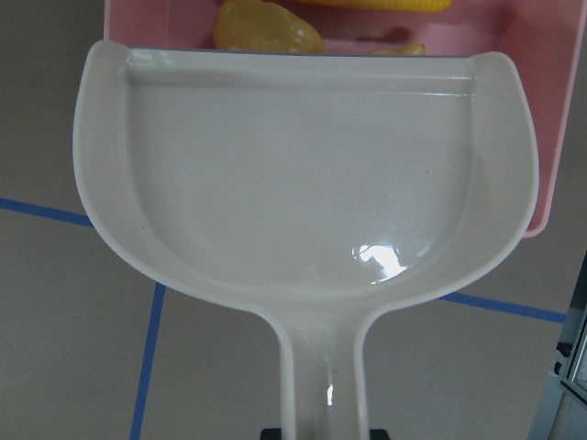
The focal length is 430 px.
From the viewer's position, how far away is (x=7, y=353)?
1.380ft

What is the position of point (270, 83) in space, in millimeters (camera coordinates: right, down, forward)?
(-13, -78, 239)

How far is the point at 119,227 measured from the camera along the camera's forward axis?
0.620 feet

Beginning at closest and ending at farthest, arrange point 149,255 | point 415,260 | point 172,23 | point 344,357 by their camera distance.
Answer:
point 344,357 → point 149,255 → point 415,260 → point 172,23

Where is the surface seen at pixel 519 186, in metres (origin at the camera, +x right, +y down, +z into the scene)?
(0.111, -0.018, 0.209)

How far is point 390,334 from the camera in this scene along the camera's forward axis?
415mm

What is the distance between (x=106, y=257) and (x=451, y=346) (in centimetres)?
34.3

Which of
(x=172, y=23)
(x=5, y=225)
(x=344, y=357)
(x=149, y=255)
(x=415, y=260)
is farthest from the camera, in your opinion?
(x=5, y=225)

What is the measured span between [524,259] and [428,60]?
0.820 ft

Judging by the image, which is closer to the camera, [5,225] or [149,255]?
[149,255]

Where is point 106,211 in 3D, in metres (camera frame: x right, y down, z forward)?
(-0.083, -0.005, 0.189)

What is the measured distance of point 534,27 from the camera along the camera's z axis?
31.1 centimetres

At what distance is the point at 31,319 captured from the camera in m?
0.41

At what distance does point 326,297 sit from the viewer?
212 mm

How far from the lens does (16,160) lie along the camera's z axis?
0.39m

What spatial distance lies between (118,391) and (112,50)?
339 mm

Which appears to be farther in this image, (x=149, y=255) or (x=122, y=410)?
(x=122, y=410)

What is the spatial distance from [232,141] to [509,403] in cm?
38.7

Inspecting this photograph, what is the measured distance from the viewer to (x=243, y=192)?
23.0 centimetres

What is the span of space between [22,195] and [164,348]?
19.7 centimetres

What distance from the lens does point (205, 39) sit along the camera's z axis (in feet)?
1.20

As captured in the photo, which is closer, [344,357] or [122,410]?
[344,357]

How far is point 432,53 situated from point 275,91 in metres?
0.19
